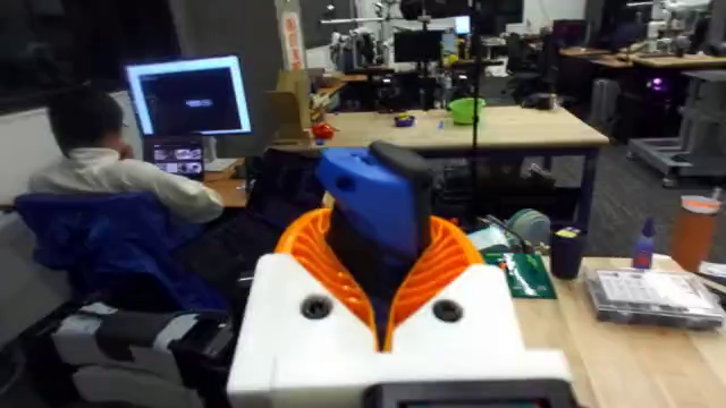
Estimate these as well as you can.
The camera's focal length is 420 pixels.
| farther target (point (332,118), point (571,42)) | Point (571,42). |
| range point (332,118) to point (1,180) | 6.3 feet. |
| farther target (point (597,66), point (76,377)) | Point (597,66). |
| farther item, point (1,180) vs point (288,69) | Point (288,69). |
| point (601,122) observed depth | 16.1 feet. |
